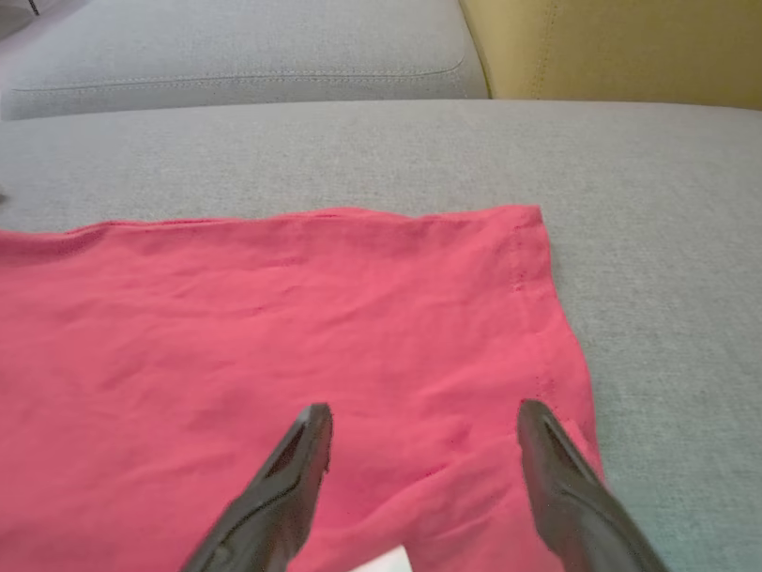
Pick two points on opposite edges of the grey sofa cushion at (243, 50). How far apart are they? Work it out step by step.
True span ≈ 52.1 cm
Edges: (22, 61), (471, 40)
Span in pixels = √((471 − 22)² + (61 − 40)²) = 449 px
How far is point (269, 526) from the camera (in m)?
0.074
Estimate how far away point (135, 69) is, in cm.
48.3
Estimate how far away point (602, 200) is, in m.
0.253
